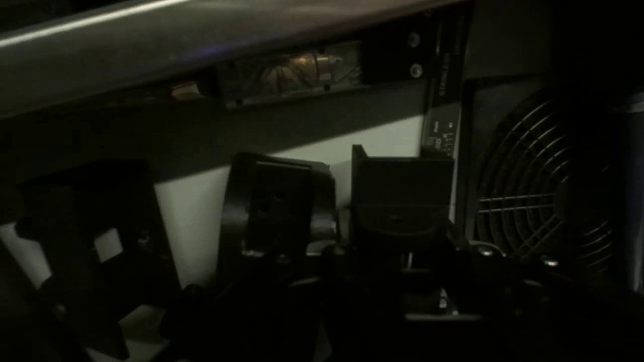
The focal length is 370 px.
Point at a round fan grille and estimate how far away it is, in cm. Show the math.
Pixel: (531, 220)
Endpoints: (542, 253), (556, 98)
Size in the image = sqrt((556 - 542)^2 + (253 - 98)^2) = 156 px
True size: about 8.3 cm
Distance = focal length * true size / size in the image = 370 * 8.3 / 156 = 19.7 cm
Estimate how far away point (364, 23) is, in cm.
9.9
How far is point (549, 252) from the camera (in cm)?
20.1
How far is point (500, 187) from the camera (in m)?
0.188
